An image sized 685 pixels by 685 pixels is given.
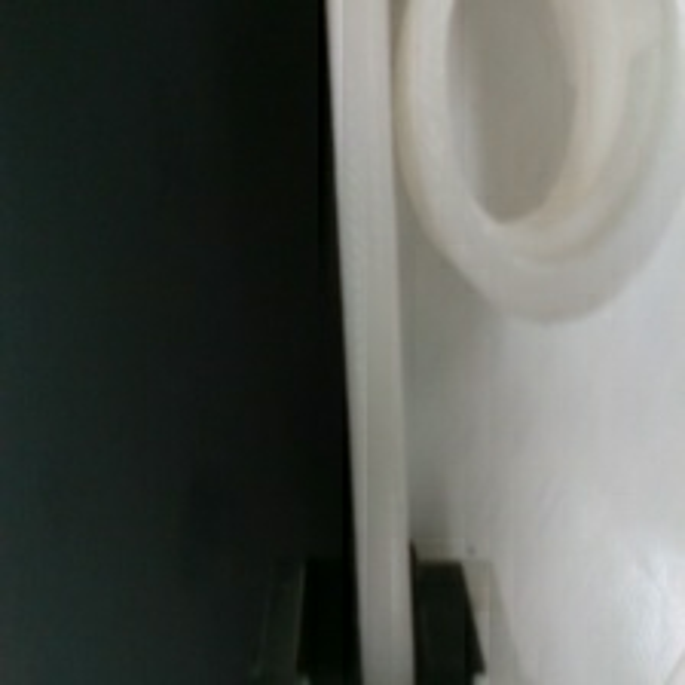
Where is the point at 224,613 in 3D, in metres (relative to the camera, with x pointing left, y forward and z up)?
(0.026, 0.102, -0.033)

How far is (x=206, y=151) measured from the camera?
93 mm

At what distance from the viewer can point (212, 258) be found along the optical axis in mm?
95

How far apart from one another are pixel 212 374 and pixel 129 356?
1.7cm

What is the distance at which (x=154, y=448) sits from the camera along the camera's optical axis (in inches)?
3.90

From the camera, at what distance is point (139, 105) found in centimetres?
9.2

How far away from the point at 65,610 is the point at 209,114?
0.214 ft

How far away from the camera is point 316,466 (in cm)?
7.9

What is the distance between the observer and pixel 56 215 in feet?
0.311

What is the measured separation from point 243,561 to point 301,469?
0.093 ft

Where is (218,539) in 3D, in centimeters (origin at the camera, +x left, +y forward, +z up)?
(2.7, 10.1, -2.4)

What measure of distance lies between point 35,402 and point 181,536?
0.033m

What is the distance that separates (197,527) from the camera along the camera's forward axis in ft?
0.330

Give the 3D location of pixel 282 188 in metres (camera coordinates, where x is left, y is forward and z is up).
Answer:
(0.012, 0.093, 0.016)

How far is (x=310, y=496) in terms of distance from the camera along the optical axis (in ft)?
0.261

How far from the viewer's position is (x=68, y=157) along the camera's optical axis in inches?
3.69

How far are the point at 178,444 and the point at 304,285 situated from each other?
0.035 meters
